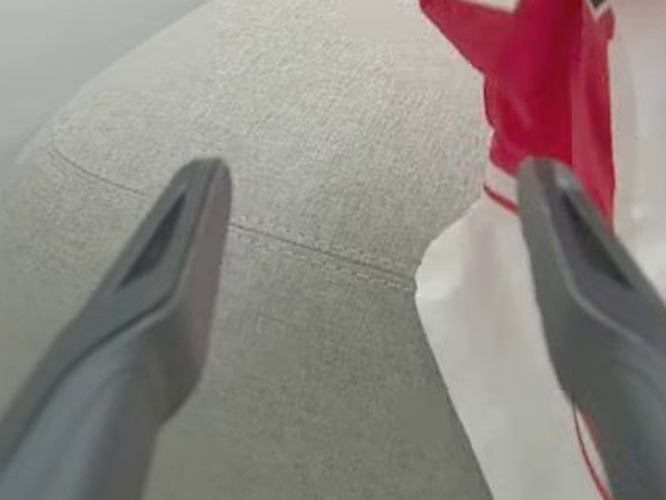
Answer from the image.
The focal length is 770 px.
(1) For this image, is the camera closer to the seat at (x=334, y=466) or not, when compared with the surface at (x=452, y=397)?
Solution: No
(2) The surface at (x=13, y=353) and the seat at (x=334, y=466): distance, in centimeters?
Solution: They're about 17.6 centimeters apart.
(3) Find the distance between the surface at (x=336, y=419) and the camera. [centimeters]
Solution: 31.7 centimeters from the camera.
